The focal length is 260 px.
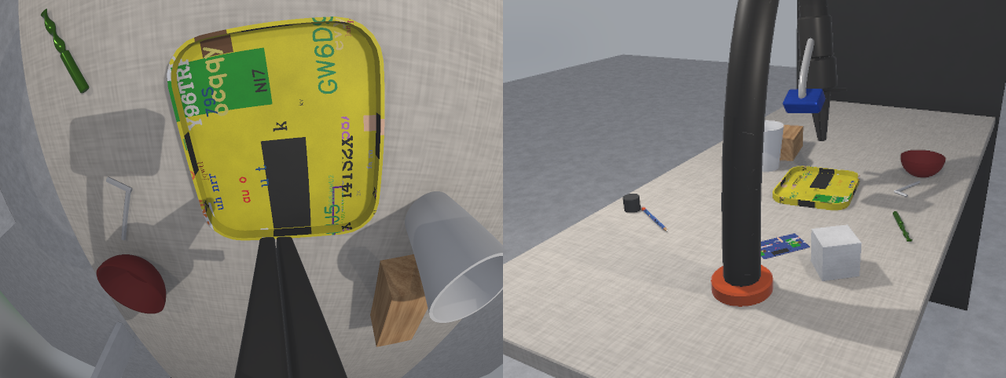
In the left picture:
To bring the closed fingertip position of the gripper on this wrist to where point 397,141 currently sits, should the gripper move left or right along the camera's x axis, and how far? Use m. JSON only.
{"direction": "right", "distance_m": 0.108}

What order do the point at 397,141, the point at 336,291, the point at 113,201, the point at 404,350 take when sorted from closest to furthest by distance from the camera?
1. the point at 397,141
2. the point at 113,201
3. the point at 336,291
4. the point at 404,350

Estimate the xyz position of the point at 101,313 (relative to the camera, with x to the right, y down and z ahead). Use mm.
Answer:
(-1373, 1124, 1880)

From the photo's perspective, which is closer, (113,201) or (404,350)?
(113,201)

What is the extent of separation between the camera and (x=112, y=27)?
162 millimetres

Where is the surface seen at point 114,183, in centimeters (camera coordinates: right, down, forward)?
(-13.8, -0.6, 23.4)

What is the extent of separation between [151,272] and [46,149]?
0.190 m

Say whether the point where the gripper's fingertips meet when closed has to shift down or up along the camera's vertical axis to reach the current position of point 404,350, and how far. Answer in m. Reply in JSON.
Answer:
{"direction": "down", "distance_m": 0.288}

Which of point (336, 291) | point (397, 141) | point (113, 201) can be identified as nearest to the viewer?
point (397, 141)

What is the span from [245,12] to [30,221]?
2.073 metres

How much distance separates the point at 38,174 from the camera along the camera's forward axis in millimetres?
1147

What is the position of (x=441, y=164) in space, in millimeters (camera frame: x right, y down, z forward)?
(171, -22, 188)

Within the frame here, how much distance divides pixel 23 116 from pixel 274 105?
59.59 inches

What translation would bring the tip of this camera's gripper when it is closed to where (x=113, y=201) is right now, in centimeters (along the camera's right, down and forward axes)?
(-16.1, -1.2, 13.4)

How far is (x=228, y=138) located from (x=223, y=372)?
528 mm

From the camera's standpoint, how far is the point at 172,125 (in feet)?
0.663

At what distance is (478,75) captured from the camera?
141 millimetres

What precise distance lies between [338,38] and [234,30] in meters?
0.071

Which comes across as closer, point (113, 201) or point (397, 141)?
point (397, 141)

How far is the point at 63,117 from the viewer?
0.683 feet

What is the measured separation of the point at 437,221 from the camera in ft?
0.554

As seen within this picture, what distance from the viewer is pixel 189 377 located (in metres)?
0.542

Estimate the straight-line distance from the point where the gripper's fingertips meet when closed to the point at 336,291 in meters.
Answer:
0.213

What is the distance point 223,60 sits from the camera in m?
0.169

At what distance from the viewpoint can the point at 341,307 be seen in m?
0.300

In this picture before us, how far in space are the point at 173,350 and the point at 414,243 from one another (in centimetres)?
48.6
